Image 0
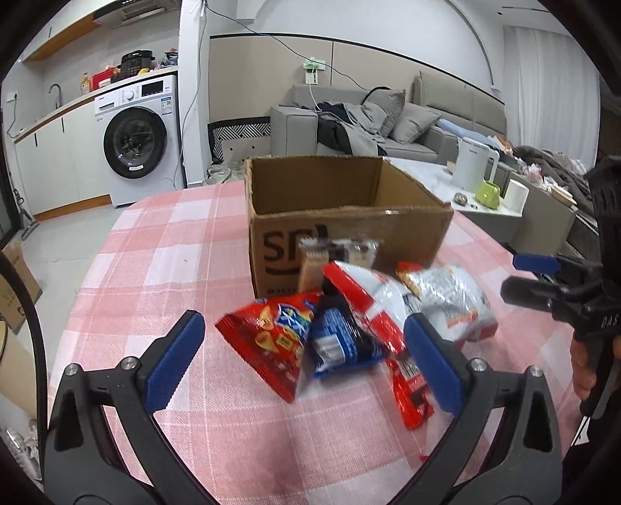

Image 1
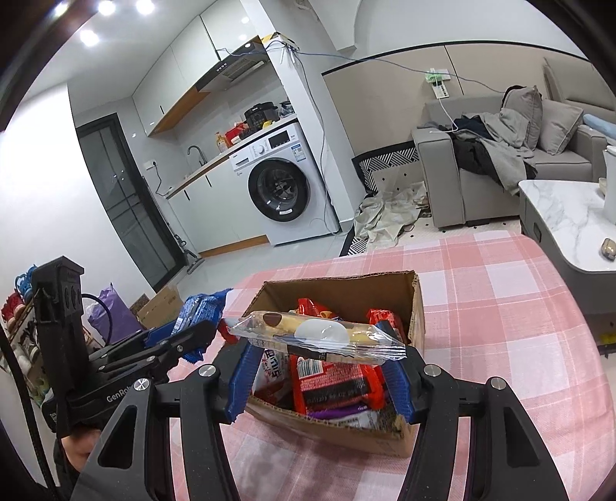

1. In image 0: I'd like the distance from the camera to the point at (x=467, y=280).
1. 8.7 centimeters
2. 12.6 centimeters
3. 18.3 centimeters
3.
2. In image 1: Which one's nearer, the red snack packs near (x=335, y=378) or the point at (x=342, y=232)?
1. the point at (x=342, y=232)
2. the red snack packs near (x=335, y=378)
2.
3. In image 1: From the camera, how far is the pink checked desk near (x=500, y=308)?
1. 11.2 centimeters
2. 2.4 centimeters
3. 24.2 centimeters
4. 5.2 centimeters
3.
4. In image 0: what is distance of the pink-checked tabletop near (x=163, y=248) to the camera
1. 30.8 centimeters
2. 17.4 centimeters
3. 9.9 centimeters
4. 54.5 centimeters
1.
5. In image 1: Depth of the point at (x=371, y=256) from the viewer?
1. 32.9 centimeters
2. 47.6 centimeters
2.
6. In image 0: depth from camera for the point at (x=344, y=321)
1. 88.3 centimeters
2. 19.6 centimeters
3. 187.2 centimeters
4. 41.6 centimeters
2.
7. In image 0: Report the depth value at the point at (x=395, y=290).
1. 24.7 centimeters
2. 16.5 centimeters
2.
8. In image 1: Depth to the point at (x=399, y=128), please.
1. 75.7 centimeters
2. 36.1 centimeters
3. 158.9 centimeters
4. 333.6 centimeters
3.
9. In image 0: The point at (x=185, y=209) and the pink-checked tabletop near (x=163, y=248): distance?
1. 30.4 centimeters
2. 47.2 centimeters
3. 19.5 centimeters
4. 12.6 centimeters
4.
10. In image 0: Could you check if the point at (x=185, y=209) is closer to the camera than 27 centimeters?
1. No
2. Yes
1.
